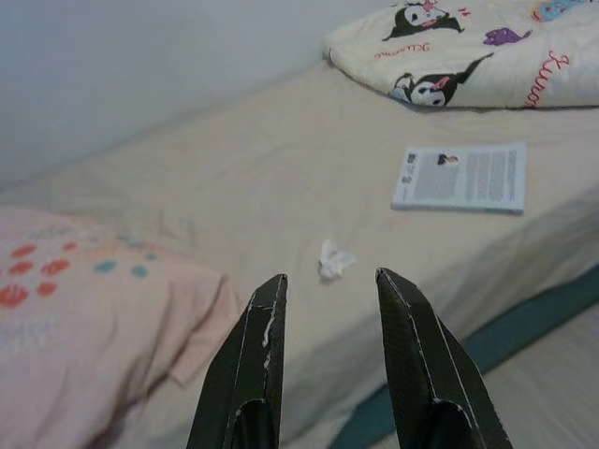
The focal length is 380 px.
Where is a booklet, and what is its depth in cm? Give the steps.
Position in the image: (479, 178)
Edges: (401, 174), (525, 178)
Size in pixels = √((525 − 401)² + (178 − 174)²) = 124 px
Physical size ≈ 19.4 cm
Distance = focal length × physical size ÷ size in pixels = 380 × 19.4 ÷ 124 = 59.5 cm
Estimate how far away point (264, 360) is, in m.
0.077
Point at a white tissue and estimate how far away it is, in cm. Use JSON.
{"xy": [333, 261], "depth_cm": 58.1}
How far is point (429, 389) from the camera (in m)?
0.071
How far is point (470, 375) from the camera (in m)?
0.073
